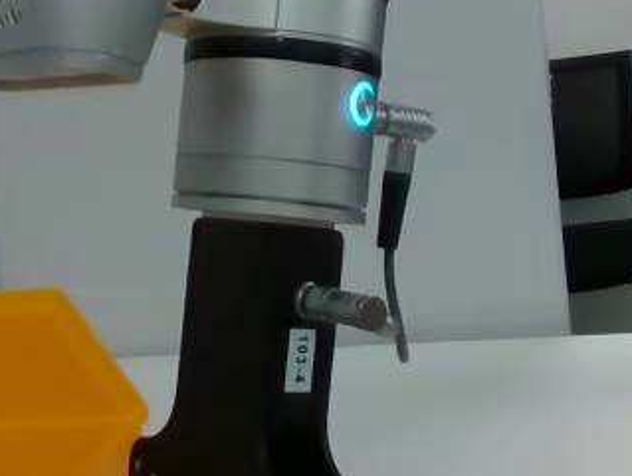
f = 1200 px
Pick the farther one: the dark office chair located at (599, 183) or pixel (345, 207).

dark office chair located at (599, 183)

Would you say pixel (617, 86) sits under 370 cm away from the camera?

yep

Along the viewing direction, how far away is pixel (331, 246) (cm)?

32.5

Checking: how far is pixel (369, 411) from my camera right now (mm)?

693

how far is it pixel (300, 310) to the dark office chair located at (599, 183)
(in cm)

232.0

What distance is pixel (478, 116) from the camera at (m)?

0.791

